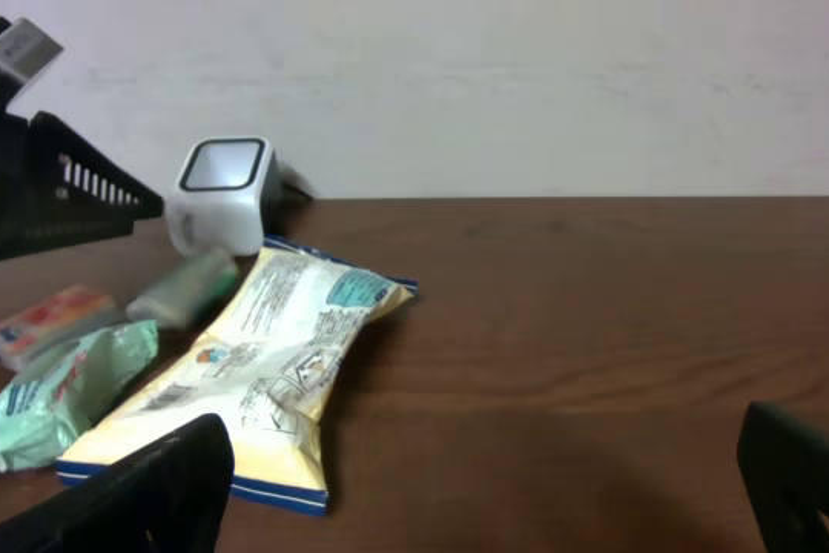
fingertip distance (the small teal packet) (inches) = 11.7
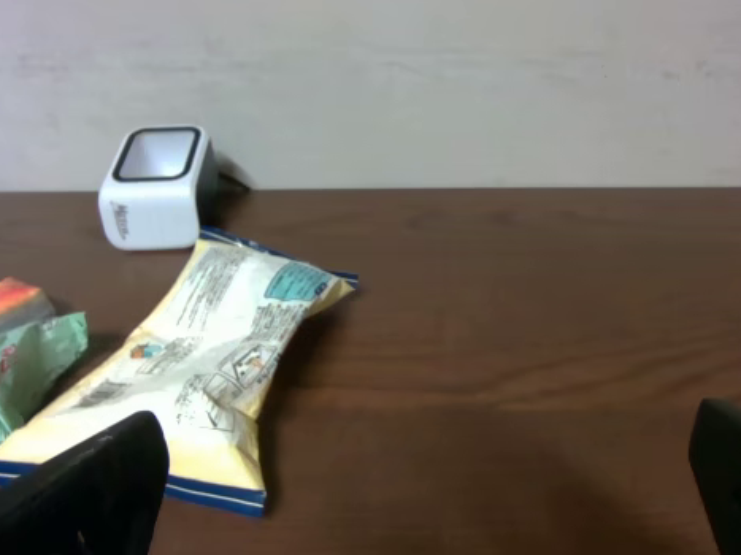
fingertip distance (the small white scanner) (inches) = 17.5
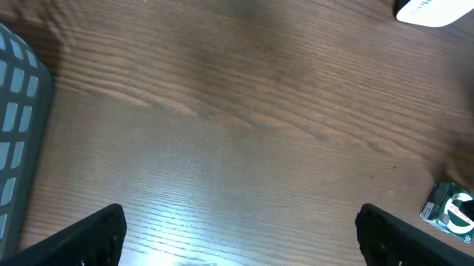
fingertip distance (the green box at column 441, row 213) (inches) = 14.8
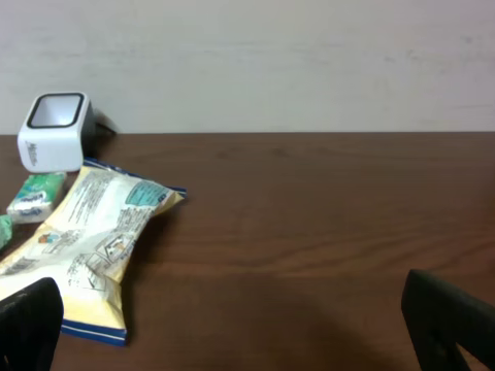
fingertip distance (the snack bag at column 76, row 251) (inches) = 9.1
